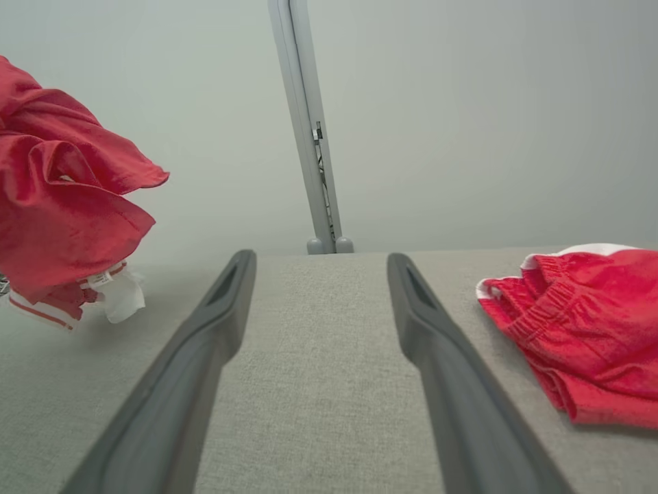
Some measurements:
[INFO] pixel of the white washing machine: not visible
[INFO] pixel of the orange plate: not in the image
[INFO] the garment @ (39, 184) z distance from camera (metres): 0.258
